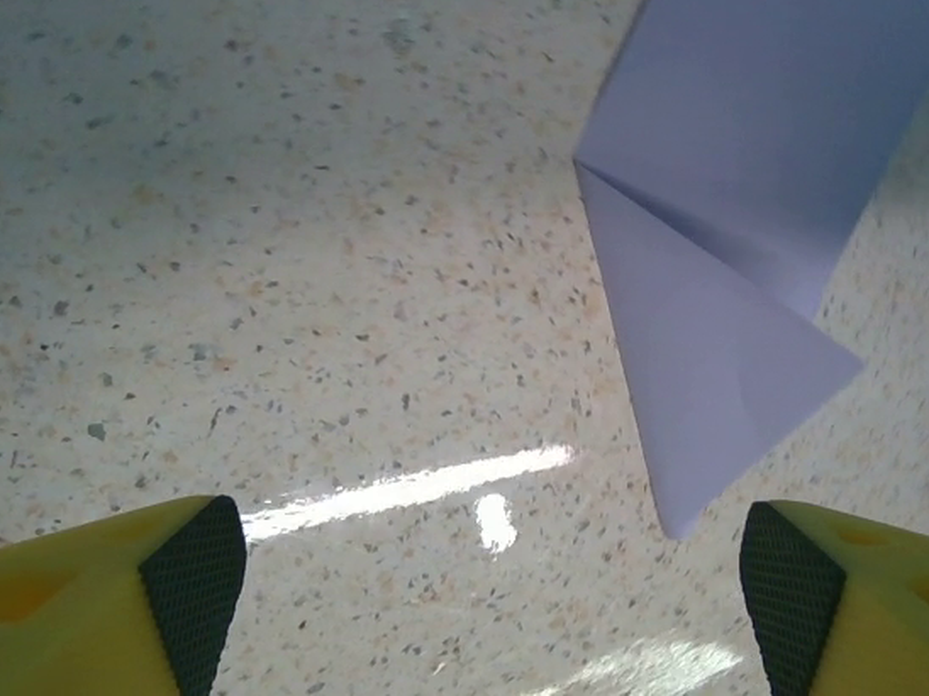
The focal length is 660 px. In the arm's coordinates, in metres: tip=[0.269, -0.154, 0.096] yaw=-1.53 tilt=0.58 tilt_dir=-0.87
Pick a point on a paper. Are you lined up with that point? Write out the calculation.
Paper: pixel (777, 65)
Going straight down, the gripper lands at: (335, 383)
Offset right in the image ≈ 0.150 m
Offset up in the image ≈ 0.093 m
Image right, in the arm's axes = (cos(yaw), sin(yaw)) = (cos(-1.53), sin(-1.53)) = (0.041, -0.999)
Image up, in the arm's axes = (-sin(yaw), cos(yaw)) = (0.999, 0.041)
Move = offset right × image right + offset up × image up = 0.150 × (0.041, -0.999) + 0.093 × (0.999, 0.041) = (0.099, -0.146) m
New position = tip + move = (0.269, -0.154) + (0.099, -0.146) = (0.368, -0.300) m
Length of the move = √(0.099² + (-0.146)²) = 0.176 m
Lined up (within 0.02 m)? 0.176 ≥ 0.02, so no
